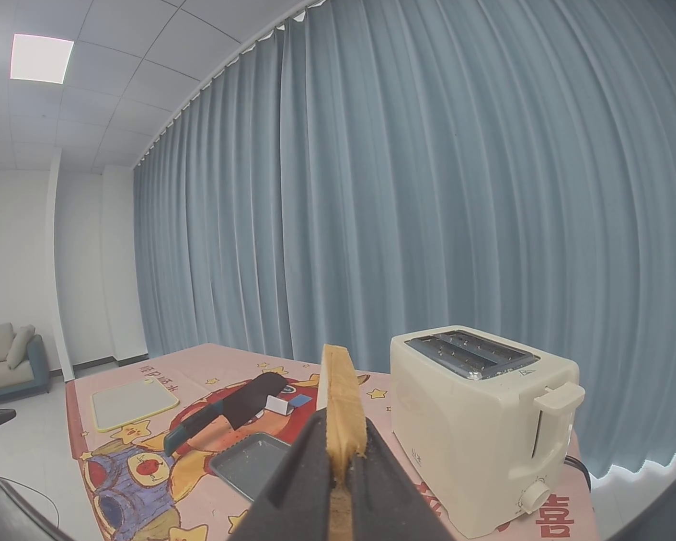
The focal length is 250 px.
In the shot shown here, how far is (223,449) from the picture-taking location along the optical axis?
0.314 meters

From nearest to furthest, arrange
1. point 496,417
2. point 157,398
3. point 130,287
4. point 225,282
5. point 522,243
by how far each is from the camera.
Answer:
point 496,417 < point 157,398 < point 522,243 < point 225,282 < point 130,287

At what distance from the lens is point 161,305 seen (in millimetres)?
2514

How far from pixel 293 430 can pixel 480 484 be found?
0.311 metres

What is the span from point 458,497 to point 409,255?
0.923 metres

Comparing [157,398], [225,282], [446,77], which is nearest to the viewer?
[157,398]

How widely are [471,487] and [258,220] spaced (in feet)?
5.022

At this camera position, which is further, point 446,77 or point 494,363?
point 446,77

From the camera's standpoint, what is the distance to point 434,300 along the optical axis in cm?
97.0

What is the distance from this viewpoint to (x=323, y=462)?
5.9 cm

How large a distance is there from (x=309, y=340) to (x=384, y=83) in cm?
137.6

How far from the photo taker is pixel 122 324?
2.803 metres

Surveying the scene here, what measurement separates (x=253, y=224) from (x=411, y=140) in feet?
3.268

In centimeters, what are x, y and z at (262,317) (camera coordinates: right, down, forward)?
(-46.7, 28.8, 149.3)

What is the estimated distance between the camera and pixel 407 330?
1030mm

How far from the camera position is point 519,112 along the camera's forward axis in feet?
2.458

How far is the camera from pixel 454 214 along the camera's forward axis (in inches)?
36.47

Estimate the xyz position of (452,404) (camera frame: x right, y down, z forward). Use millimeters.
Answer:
(102, 119, 192)

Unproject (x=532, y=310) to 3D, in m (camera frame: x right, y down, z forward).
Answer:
(0.756, 0.146, 0.801)

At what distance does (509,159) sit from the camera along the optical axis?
2.635 ft

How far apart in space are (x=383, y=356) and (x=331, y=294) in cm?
40.0

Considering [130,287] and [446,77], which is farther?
[130,287]

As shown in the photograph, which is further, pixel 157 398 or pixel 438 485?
pixel 157 398
